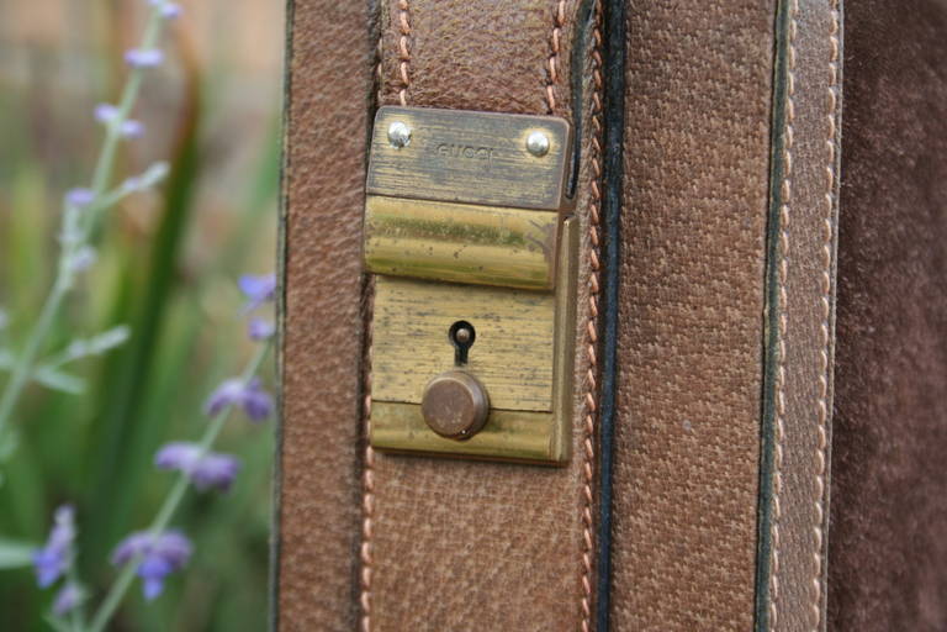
Based on the photo, the length of the brass lock plate at pixel (472,283) is estimated at 5.4 centimeters.
Lengthwise, the purple flower at pixel (199,464) comes in at around 1.8 centimeters.
The real width of the round brass knob is roughly 1.1 centimeters.
Of the purple flower at pixel (199,464) and the round brass knob, nearest the camera position is the round brass knob.
